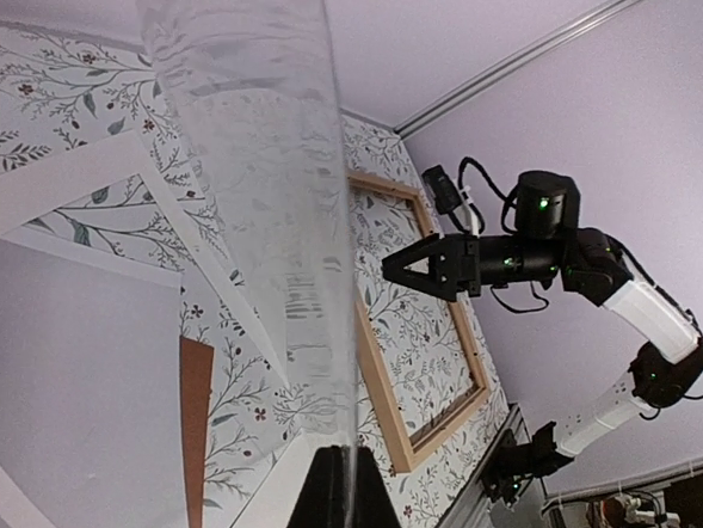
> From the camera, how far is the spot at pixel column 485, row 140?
35.1 inches
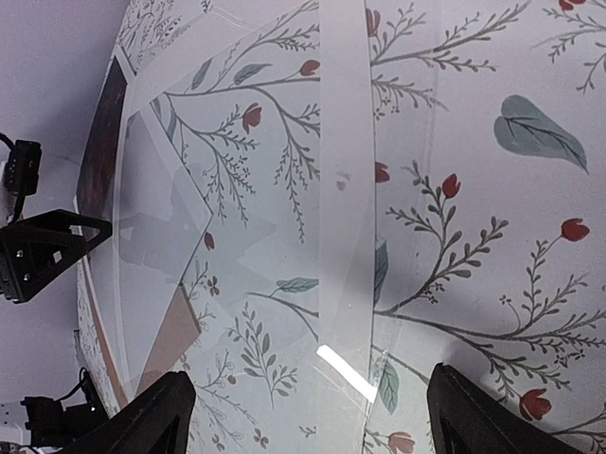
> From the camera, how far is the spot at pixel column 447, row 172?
3.8 inches
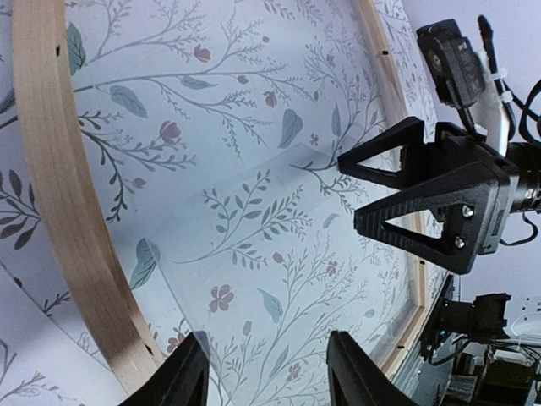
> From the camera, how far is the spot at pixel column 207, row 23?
6.0 inches
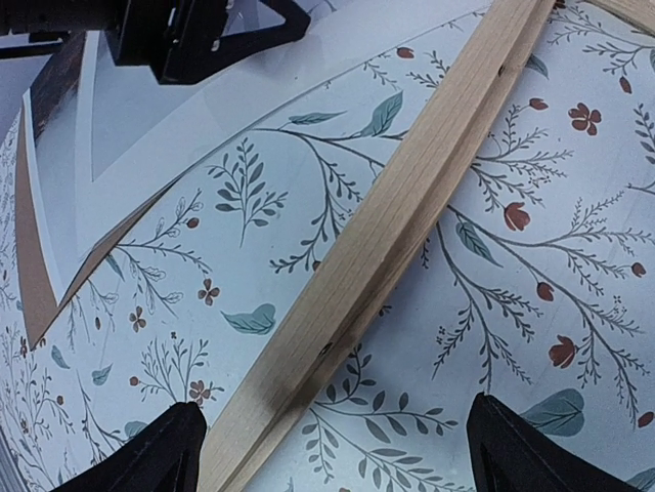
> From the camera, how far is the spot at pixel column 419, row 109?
5.7 inches
